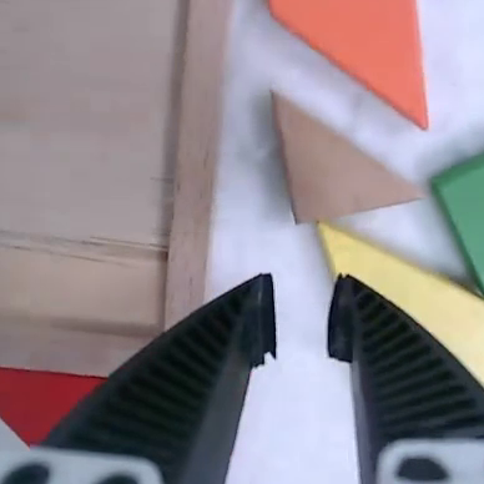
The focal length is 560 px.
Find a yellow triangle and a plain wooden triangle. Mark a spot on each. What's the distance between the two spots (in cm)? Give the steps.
Yellow triangle: at (477, 317), depth ≈ 15.1 cm
Plain wooden triangle: at (327, 169), depth ≈ 14.3 cm
Difference across the image ≈ 5.6 cm
Depth difference = 15.1 − 14.3 = 0.8 cm
Straight-line distance = √(difference across the image² + depth difference²) = √(5.6² + 0.8²) = 5.7 cm
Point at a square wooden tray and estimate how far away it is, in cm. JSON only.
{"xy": [203, 100], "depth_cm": 14.7}
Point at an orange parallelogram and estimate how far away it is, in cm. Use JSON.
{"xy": [346, 6], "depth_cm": 13.4}
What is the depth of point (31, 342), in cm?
15.9
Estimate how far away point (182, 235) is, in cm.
15.5
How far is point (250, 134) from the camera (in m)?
0.149
